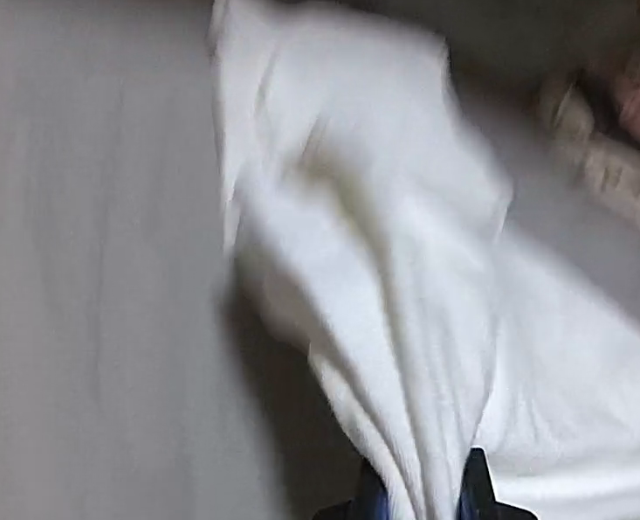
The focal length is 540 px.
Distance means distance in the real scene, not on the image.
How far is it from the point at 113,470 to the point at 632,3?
3.499ft

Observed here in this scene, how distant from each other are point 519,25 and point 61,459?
74.7 centimetres

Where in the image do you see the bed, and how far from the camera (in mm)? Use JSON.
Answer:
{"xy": [10, 283], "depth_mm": 181}

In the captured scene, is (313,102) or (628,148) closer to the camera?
(313,102)

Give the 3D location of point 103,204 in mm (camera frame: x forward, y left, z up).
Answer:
(228, 98, 27)

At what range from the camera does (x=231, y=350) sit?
208mm

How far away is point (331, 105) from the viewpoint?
332 mm

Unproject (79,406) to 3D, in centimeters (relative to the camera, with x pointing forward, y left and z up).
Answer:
(16.5, 8.3, -4.6)

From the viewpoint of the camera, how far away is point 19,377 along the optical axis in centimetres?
16.0

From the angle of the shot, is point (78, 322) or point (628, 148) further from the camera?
point (628, 148)

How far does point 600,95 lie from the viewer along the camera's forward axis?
525 mm

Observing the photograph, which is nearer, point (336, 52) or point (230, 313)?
point (230, 313)

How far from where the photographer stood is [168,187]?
0.834 feet

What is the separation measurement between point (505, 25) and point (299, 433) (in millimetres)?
664

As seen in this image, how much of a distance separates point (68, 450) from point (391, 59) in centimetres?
33.2

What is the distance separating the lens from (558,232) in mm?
411

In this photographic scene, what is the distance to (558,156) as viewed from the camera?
534mm

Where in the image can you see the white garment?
(411, 301)

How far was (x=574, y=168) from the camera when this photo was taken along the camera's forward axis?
0.52 m
